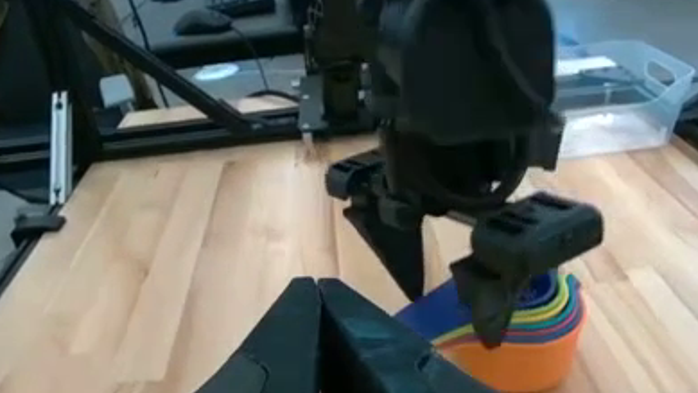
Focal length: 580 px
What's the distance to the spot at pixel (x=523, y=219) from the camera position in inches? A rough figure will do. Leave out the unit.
12
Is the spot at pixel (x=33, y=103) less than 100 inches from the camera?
yes
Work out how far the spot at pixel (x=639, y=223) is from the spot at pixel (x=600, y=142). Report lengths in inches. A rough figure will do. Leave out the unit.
6
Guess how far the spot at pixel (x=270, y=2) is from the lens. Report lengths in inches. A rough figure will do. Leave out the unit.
47
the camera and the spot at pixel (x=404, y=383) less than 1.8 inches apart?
no
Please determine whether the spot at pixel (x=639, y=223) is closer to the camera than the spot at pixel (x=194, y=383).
no
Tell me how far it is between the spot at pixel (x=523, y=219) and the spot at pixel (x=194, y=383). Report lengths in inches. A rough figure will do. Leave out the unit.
11
